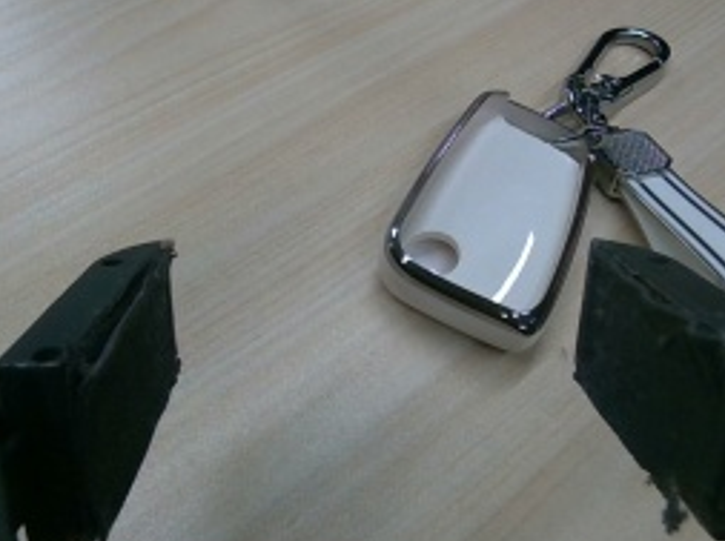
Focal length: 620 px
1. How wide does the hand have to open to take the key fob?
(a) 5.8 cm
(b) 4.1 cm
(b)
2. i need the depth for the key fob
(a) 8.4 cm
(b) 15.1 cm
(b)
